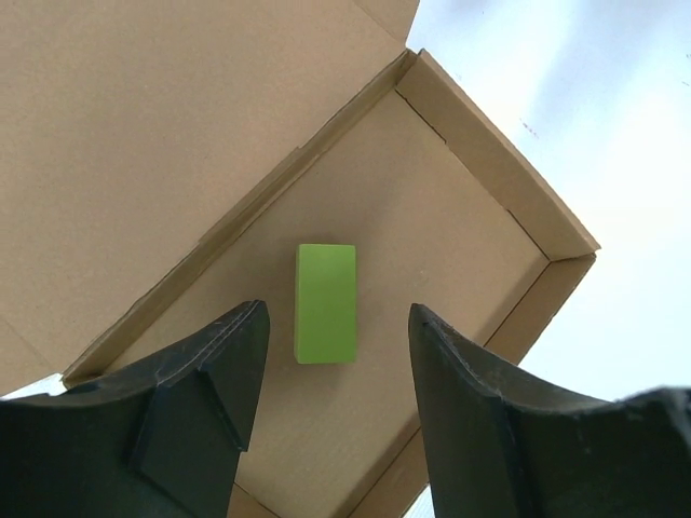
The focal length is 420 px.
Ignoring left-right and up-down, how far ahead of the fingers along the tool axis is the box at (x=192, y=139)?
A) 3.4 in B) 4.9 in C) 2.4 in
C
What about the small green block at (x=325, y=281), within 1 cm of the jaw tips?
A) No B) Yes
A
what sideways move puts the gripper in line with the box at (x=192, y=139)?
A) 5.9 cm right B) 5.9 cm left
B
